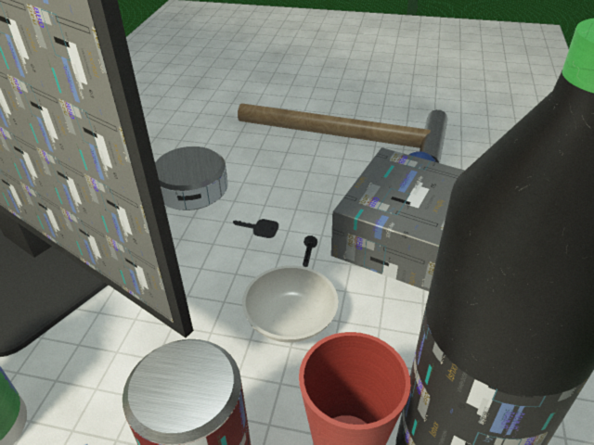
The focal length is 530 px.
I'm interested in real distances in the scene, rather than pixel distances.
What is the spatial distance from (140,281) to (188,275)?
16.1 centimetres

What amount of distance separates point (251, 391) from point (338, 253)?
16.8cm

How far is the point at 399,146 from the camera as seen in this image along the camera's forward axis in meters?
0.690

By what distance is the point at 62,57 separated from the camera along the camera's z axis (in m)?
0.263

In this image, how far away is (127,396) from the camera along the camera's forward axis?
292 mm

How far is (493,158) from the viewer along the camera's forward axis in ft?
0.727

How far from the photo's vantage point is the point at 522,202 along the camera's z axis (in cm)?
20.4

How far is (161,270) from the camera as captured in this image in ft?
1.092

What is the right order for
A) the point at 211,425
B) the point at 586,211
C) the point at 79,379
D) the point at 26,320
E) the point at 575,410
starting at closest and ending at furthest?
the point at 586,211
the point at 211,425
the point at 575,410
the point at 79,379
the point at 26,320

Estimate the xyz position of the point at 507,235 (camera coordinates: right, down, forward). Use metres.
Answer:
(0.082, 0.005, 0.209)

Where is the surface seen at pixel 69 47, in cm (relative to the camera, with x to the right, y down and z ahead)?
(-10.9, -8.3, 25.5)

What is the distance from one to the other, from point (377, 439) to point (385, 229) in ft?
0.666

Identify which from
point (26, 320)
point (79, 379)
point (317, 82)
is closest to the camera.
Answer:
point (79, 379)

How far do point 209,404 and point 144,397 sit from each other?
3.6 cm

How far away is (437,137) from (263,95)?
0.909 feet

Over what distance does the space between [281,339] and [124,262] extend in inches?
5.76

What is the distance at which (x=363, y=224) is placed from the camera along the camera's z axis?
0.493 m

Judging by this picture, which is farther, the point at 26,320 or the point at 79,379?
the point at 26,320

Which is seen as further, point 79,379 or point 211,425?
point 79,379

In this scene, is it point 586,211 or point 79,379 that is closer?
point 586,211

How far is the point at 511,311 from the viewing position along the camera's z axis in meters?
0.221

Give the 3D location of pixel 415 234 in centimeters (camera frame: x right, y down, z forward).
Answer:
(10.6, 1.0, 47.6)

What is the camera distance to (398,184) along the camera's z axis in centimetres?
53.0
